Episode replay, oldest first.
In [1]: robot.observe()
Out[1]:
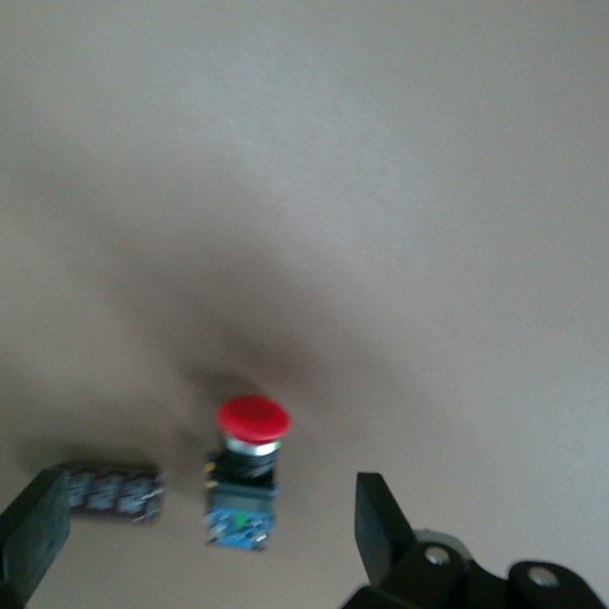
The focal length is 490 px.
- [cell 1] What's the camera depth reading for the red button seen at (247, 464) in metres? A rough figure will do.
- 0.26 m
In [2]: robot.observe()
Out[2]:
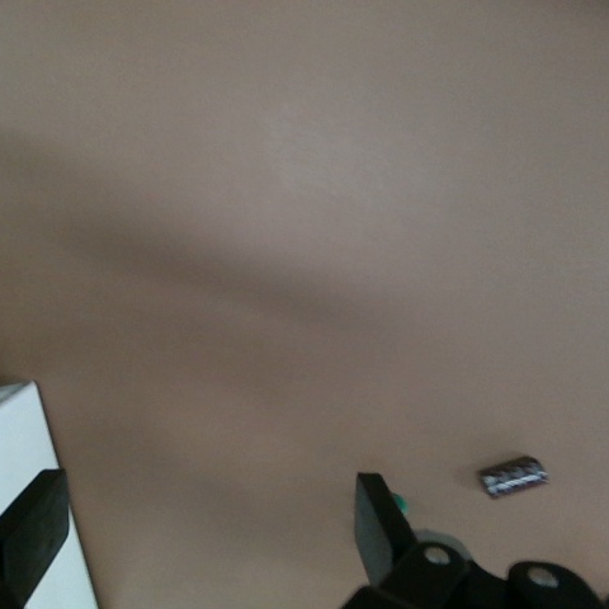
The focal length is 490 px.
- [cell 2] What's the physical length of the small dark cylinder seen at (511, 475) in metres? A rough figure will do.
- 0.07 m
